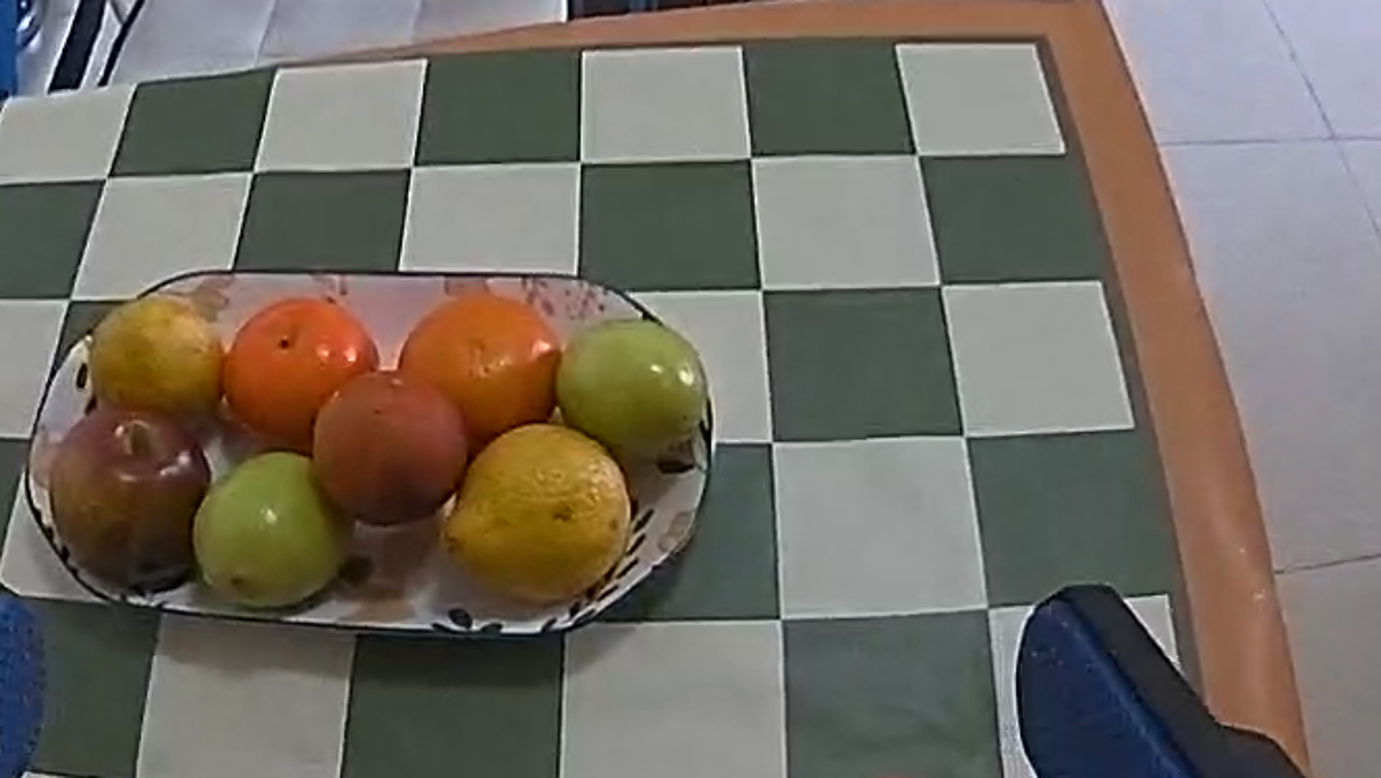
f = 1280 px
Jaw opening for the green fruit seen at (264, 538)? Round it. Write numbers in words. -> two inches
